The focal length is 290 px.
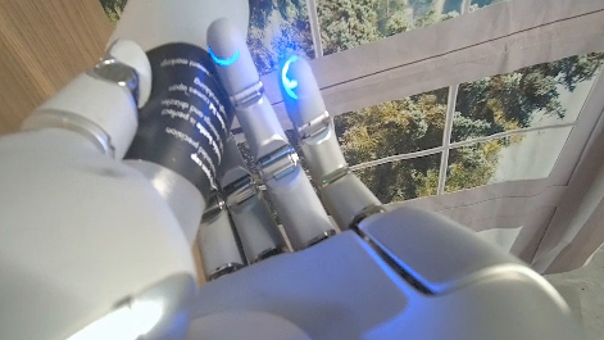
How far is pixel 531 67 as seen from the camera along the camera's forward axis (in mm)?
493

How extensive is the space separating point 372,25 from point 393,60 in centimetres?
6.2

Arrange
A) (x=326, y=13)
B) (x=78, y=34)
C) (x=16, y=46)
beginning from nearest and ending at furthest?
(x=16, y=46) → (x=78, y=34) → (x=326, y=13)

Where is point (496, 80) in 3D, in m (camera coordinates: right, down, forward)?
(0.298, -0.126, 0.501)

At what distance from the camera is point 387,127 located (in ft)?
1.779

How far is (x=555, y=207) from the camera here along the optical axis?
69.0cm

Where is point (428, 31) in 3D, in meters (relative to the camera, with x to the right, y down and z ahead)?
(0.176, -0.179, 0.447)

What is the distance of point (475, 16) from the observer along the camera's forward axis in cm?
44.1

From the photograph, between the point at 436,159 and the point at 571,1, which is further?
the point at 436,159

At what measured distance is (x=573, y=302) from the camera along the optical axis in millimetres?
843

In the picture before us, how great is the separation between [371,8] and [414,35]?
7.6 cm

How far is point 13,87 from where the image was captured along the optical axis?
240 millimetres

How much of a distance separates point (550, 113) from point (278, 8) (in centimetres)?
47.7

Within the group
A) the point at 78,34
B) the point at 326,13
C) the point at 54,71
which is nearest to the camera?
the point at 54,71

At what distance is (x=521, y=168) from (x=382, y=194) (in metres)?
0.256

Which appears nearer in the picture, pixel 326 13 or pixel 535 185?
pixel 326 13

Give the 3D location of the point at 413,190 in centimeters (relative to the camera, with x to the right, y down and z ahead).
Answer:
(22.9, 4.2, 63.9)

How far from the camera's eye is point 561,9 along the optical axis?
0.445m

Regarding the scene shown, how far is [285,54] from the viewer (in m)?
0.451

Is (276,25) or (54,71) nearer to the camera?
(54,71)

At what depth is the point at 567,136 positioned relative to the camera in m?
0.573

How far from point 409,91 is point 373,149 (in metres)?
0.111

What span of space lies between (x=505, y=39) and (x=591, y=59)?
0.440 ft
